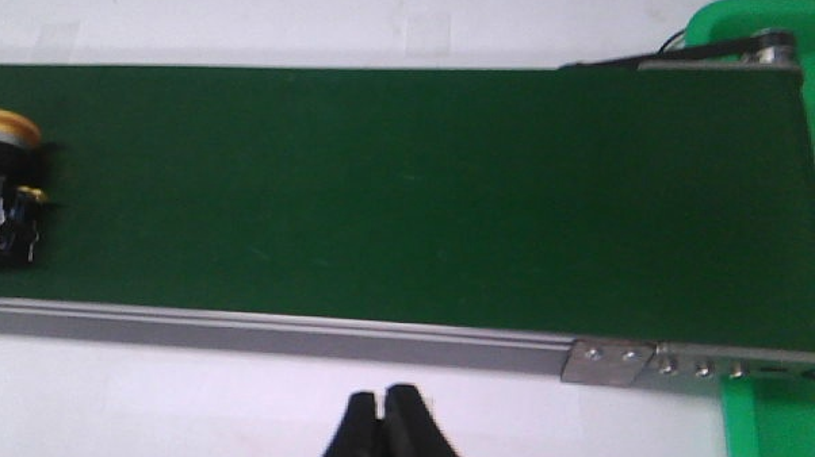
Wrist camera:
Operator: For someone facing the lens head-on, which arm, right or left, could reach the bolted metal end bracket at (612, 363) without crossing their body?
Robot: Left.
Operator: Would it be wrong to say the bolted metal end bracket at (612, 363) is in the left half of the picture?
Robot: Yes.
